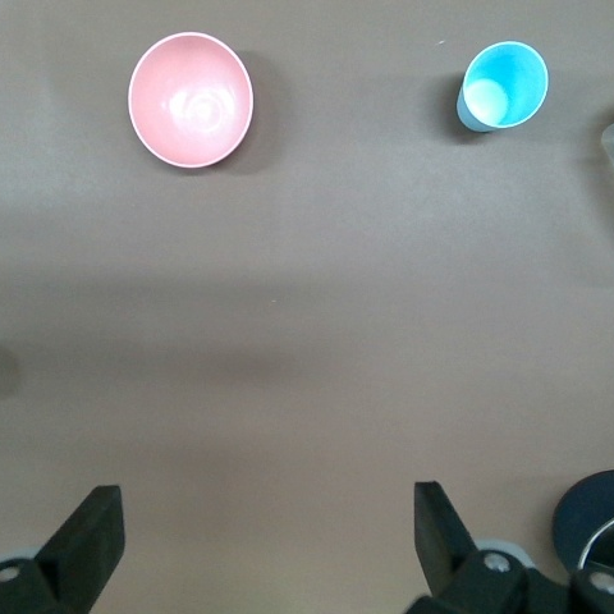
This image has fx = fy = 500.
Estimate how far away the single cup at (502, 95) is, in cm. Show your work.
True size ~ 8.3 cm
Edge pixels: (502, 42), (502, 128)
Apparent size = 128 - 42 = 86 px
Distance = focal length * true size / apparent size = 500 * 8.3 / 86 = 48.3 cm
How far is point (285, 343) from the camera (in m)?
0.600
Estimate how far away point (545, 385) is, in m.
0.576
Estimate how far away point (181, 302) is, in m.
0.604
